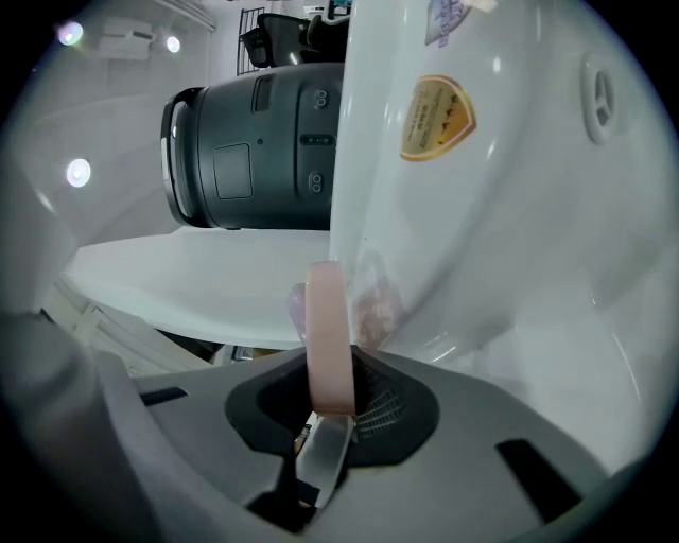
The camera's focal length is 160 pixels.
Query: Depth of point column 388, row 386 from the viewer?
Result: About 6.6 centimetres from the camera.
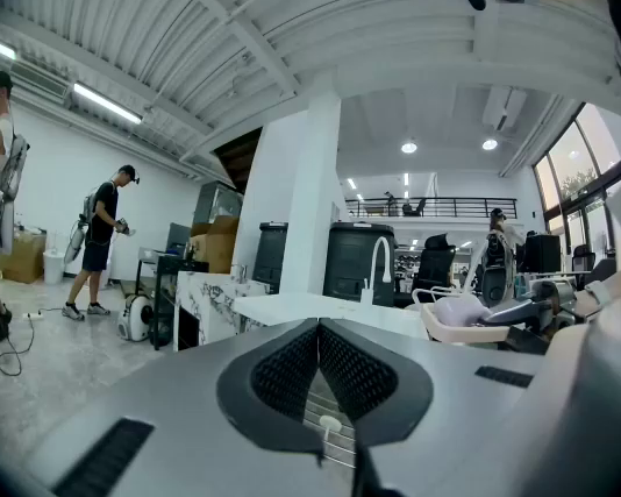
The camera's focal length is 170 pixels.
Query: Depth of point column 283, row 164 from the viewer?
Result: About 195.7 centimetres from the camera.
